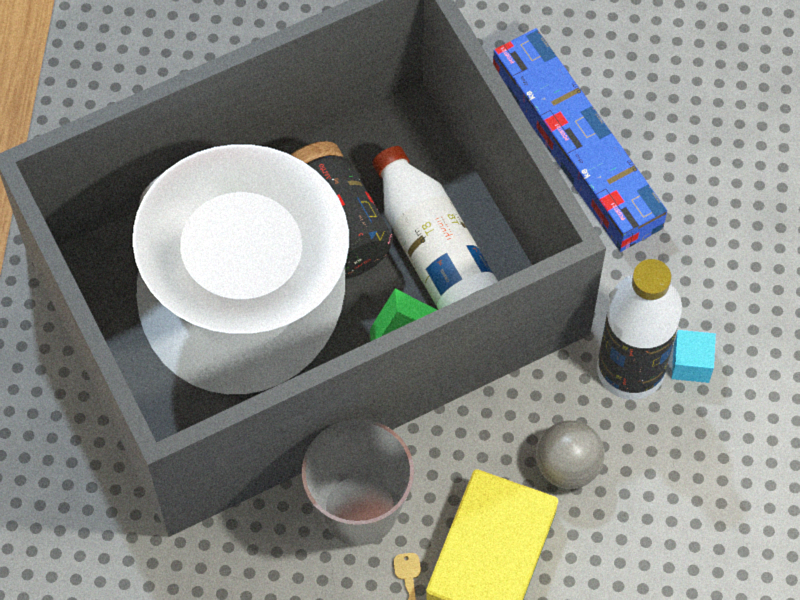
* **3D dist the key @ <407, 571> to the plate @ <241, 239>:** 1.0 feet
* **distance camera to the bottle @ <639, 331>:** 6.0 feet
* **estimated 3D distance, the box @ <579, 140> to the bottle @ <639, 331>:** 0.8 feet
* **the key @ <407, 571> distance to camera:** 6.1 feet
